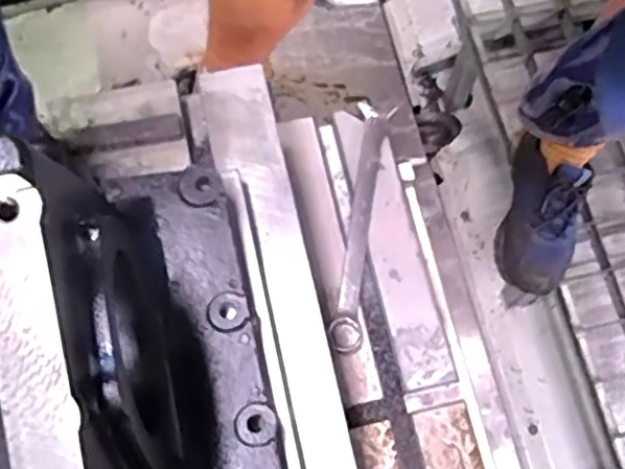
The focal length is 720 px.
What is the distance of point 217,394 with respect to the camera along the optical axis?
1.508 ft

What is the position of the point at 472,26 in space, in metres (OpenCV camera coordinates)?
(0.243, -0.315, 1.074)

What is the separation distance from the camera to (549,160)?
898 mm

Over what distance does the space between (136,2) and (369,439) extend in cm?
62.8

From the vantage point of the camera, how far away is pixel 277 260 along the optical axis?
0.563 metres

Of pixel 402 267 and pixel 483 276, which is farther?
pixel 483 276

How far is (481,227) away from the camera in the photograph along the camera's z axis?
1267mm

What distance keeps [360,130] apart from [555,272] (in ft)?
1.137

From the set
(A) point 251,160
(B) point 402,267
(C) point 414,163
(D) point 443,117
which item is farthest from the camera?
(D) point 443,117

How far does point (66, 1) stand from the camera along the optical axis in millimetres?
920

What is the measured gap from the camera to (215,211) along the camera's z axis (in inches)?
19.65

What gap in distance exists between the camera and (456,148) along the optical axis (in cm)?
131.3

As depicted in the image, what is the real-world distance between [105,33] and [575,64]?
25.28 inches

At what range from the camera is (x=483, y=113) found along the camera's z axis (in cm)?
130.8

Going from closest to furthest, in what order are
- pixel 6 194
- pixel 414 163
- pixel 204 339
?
pixel 6 194, pixel 204 339, pixel 414 163

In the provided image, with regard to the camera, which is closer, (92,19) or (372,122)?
(372,122)

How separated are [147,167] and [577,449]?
88.9 centimetres

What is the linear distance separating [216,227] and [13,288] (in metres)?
0.237

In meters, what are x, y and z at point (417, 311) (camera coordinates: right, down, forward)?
(0.101, 0.075, 0.689)

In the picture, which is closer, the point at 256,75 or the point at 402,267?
the point at 256,75

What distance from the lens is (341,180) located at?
760 millimetres

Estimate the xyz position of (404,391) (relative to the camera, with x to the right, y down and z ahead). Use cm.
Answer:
(8.6, 14.6, 66.8)

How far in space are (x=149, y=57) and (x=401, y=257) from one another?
43.9 centimetres
